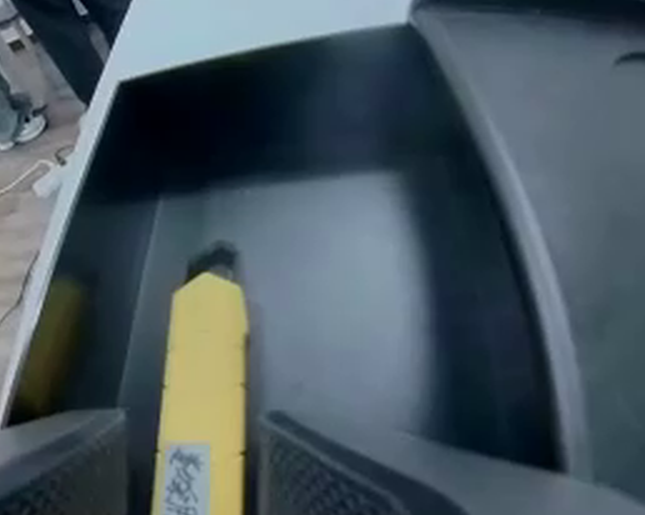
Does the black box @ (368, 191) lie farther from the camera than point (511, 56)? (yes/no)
Yes
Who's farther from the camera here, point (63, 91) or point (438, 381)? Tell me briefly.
It's point (63, 91).
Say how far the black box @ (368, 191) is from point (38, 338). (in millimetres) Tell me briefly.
About 142 mm, straight-line.
